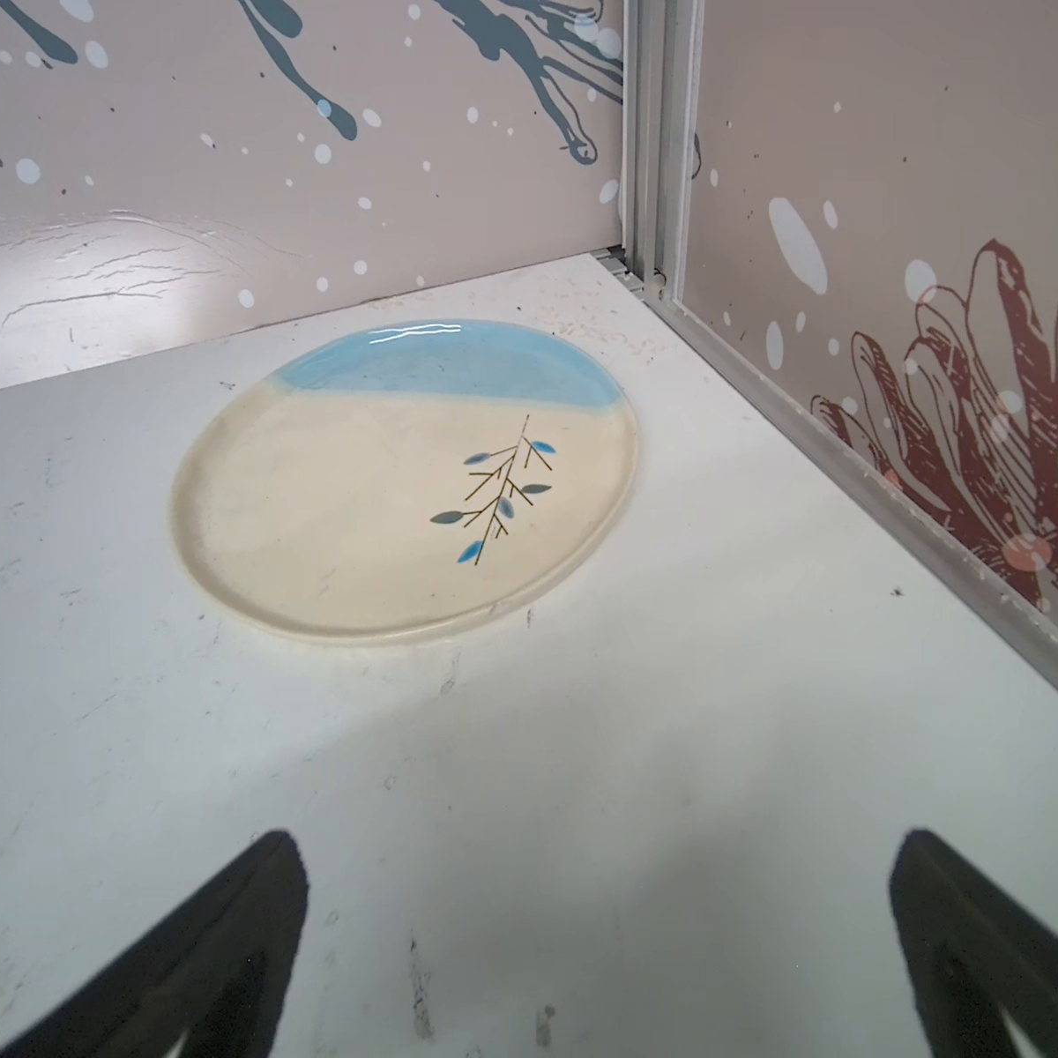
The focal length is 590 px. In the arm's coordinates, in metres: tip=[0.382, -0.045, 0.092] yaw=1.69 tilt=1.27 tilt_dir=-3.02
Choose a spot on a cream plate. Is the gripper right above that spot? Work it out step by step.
Cream plate: at (344, 513)
Spot straight below the gripper: (596, 983)
Gap right in the picture ≈ -0.111 m
Gap up in the picture ≈ 0.154 m
Picture right, in the arm's axes = (cos(yaw), sin(yaw)) = (cos(1.69), sin(1.69)) = (-0.119, 0.993)
Picture up, in the arm's axes = (-sin(yaw), cos(yaw)) = (-0.993, -0.119)
Move = gap right × picture right + gap up × picture up = -0.111 × (-0.119, 0.993) + 0.154 × (-0.993, -0.119) = (-0.140, -0.129) m
Goal = tip + move = (0.382, -0.045) + (-0.140, -0.129) = (0.242, -0.174) m
Distance to move = √((-0.140)² + (-0.129)²) = 0.190 m
Lined up (within 0.02 m)? 0.190 ≥ 0.02, so no
